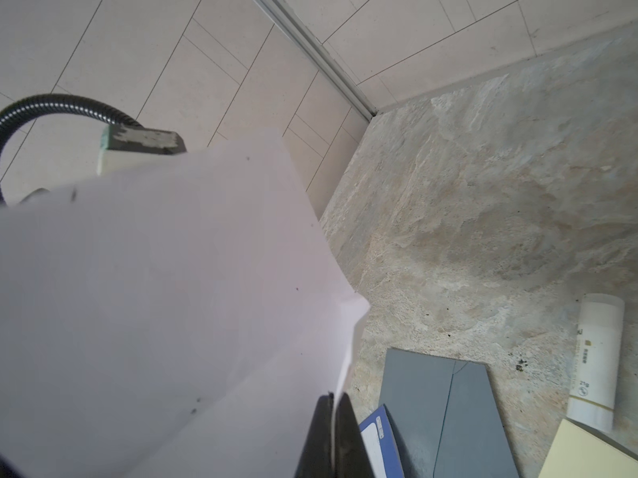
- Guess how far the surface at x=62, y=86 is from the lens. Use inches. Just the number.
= 20.6
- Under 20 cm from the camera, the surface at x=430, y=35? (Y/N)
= N
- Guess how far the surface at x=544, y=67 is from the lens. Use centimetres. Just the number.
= 38.8
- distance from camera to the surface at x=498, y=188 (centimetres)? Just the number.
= 35.6
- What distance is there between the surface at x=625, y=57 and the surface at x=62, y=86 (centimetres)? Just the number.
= 84.4
